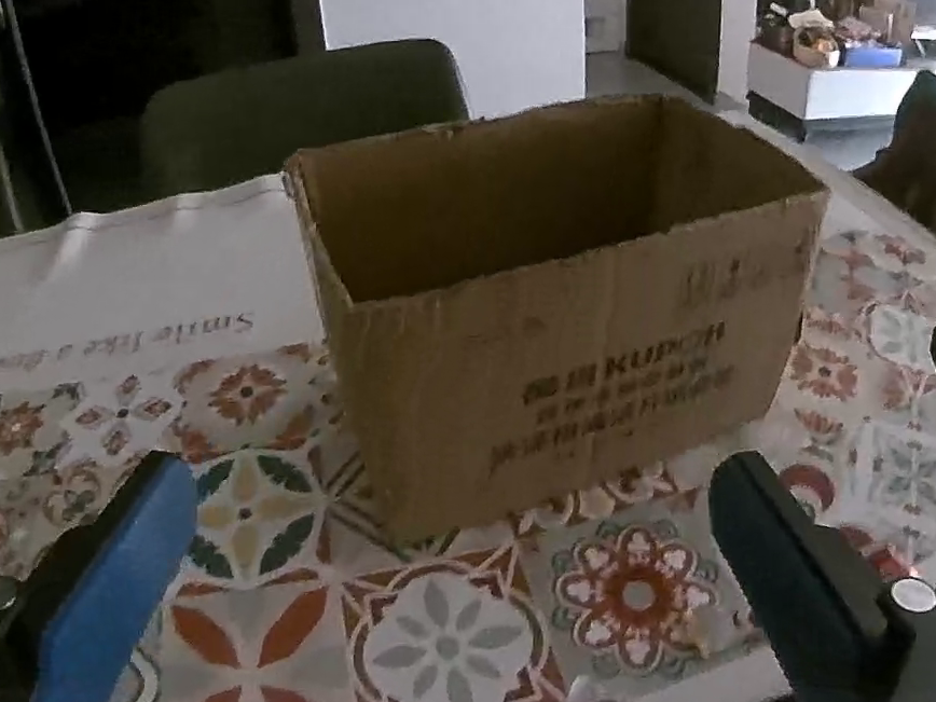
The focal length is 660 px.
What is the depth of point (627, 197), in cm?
41.6
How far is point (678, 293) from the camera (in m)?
0.267
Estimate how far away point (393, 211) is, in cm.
36.7
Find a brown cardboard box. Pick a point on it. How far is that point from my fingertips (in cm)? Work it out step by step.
Where the fingertips would meet: at (451, 446), depth ≈ 13.1 cm
Brown cardboard box: at (553, 297), depth ≈ 24.5 cm
Ahead = object depth − fingertip depth = 24.5 − 13.1 = 11.4 cm
Right of the fingertips ≈ 3.8 cm
Down from the fingertips ≈ -2.6 cm
Total distance = √(ahead² + right² + down²) = √(11.4² + 3.8² + (-2.6)²) = 12.3 cm
